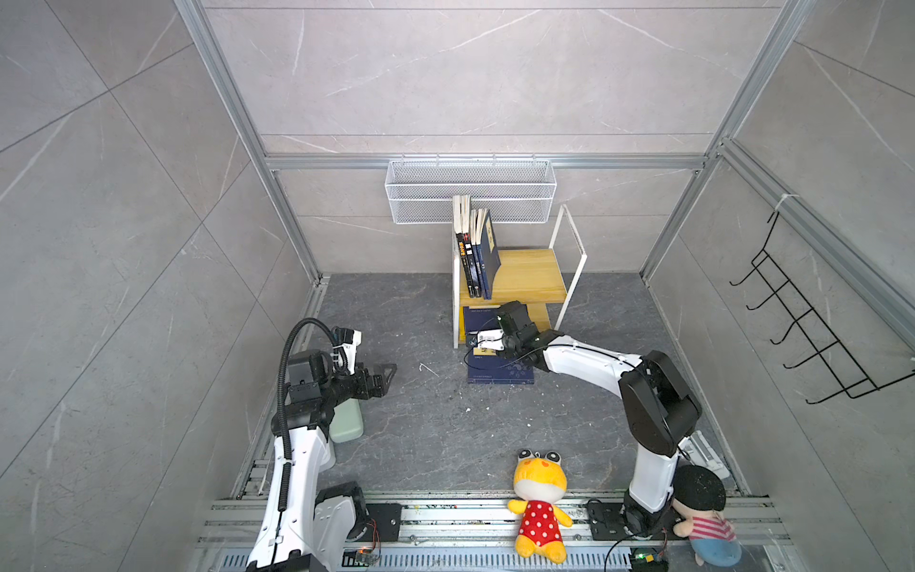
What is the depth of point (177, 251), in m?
0.683
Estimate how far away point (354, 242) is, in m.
1.161
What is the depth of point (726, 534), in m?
0.680
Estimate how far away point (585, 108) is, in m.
0.852
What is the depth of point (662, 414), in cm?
49.5
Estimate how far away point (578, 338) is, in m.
1.070
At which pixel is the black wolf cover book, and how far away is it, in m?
(470, 253), 0.777 m
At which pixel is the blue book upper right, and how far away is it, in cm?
(477, 216), 81.6 cm
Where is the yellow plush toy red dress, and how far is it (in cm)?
(539, 480), 73.6 cm
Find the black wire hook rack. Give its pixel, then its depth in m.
(854, 383), 0.593 m
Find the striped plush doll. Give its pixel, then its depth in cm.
(712, 537), 67.8 cm
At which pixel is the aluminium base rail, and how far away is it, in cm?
(443, 533), 74.1 cm
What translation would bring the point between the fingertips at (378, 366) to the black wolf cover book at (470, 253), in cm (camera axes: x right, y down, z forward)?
21.3, -25.6, -2.5
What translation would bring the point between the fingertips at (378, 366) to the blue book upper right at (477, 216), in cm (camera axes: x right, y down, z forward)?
23.1, -35.0, 1.3
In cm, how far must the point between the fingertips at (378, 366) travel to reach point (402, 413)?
18.1
